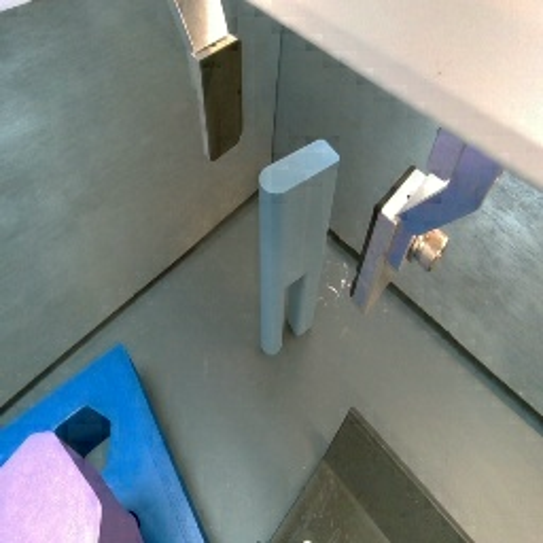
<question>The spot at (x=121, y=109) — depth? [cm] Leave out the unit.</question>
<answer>31.8</answer>
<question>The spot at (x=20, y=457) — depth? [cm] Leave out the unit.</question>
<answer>12.2</answer>
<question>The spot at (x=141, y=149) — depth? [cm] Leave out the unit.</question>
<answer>32.9</answer>
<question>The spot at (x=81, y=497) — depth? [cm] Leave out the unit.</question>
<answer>11.7</answer>
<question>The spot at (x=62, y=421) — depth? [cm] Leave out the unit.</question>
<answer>23.0</answer>
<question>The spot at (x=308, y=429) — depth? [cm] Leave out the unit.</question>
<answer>27.8</answer>
